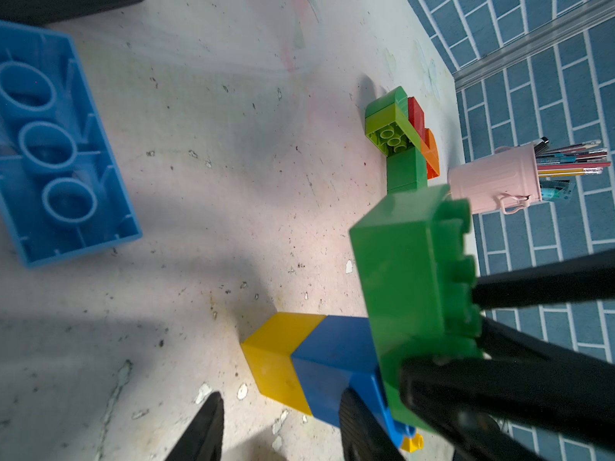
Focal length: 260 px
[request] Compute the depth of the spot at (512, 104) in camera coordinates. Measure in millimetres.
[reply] 681
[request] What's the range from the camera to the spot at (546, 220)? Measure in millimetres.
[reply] 621
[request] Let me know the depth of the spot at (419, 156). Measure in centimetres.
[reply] 30
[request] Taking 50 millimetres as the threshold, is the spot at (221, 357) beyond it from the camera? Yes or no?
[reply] Yes
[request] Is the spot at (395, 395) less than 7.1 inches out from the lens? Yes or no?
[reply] Yes
